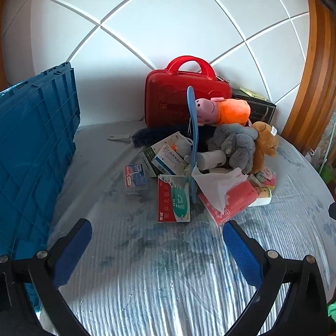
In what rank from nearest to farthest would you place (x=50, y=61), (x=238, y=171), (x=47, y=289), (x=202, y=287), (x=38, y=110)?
(x=47, y=289)
(x=38, y=110)
(x=202, y=287)
(x=238, y=171)
(x=50, y=61)

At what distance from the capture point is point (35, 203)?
184 mm

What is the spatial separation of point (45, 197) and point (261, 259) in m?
0.317

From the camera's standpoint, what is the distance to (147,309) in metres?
0.199

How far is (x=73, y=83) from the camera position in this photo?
32.3 cm

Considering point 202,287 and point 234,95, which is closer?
point 202,287

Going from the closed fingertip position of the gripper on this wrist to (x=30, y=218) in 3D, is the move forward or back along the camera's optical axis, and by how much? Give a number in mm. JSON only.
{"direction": "forward", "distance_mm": 38}

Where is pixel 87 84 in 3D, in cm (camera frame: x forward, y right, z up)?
(49.7, -30.6, 33.3)

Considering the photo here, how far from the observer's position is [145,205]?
366mm

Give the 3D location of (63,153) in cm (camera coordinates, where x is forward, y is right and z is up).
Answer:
(30.2, -23.5, 3.6)

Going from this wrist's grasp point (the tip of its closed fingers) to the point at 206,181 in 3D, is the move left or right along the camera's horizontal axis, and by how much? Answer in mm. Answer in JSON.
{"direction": "right", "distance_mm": 90}

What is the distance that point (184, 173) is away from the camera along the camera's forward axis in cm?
39.6

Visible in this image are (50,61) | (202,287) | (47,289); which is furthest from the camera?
(50,61)

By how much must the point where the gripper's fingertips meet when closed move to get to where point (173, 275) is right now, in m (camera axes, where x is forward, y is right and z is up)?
(0.127, 0.025, -0.166)

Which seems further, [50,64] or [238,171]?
[50,64]

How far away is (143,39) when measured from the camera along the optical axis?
0.433m

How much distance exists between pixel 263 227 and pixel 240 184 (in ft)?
0.512

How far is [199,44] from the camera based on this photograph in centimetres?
47.8

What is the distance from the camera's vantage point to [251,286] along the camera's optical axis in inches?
9.18

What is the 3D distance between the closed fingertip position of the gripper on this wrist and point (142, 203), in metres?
0.250

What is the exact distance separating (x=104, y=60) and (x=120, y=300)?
0.707 metres

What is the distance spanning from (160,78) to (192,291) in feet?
1.803

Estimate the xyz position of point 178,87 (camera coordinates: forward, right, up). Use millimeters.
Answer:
(443, 37, 246)

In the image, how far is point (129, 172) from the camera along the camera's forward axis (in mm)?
396

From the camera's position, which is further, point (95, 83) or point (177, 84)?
point (95, 83)

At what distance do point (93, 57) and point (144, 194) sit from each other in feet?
1.716

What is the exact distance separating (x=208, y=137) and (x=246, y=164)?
5.67 inches
